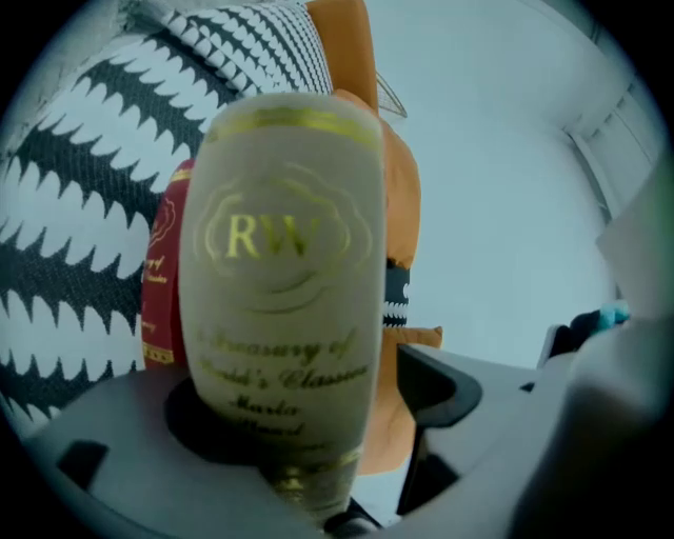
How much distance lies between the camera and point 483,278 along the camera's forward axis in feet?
1.640

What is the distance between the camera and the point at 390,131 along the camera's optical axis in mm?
383

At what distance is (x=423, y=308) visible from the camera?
51.3 centimetres

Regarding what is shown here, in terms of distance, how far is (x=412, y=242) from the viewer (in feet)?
1.329

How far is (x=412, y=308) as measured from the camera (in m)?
0.519

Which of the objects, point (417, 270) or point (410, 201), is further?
point (417, 270)

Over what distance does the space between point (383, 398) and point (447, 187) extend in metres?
0.815

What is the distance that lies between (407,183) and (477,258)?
1.477 feet

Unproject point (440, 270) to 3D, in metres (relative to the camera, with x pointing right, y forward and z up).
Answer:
(0.380, 0.533, -0.010)

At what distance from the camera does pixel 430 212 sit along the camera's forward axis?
1.906 ft

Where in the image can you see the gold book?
(279, 263)

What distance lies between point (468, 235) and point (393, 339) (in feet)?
1.790

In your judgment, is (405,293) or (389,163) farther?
(405,293)

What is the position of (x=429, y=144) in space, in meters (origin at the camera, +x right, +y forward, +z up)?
(0.478, 0.648, 0.649)

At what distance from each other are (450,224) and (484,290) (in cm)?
29.7

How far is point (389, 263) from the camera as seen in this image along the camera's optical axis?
48.9cm

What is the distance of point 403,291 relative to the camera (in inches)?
19.15
